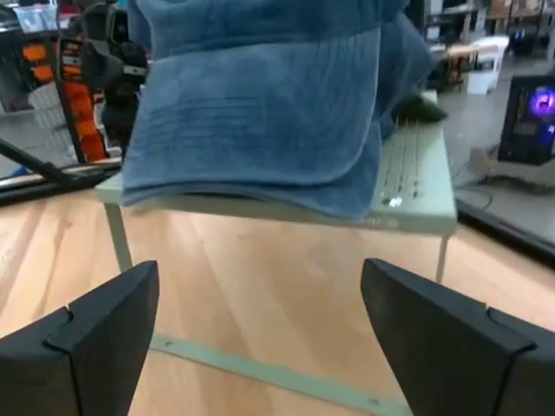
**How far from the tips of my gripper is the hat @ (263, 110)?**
Roughly 12.9cm.

